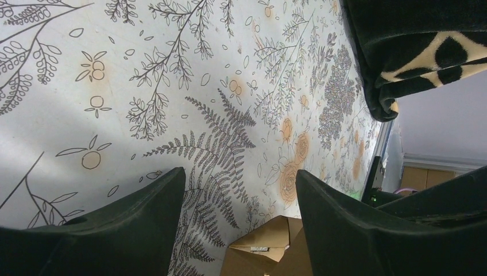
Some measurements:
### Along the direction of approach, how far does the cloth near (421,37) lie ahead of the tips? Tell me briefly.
The cloth near (421,37): 8.8 inches.

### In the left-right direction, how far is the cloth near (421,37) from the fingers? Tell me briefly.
9.1 inches right, approximately.

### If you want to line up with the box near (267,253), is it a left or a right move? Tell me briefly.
Going by the photo, right.

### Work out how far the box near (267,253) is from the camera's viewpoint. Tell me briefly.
6.8 inches.

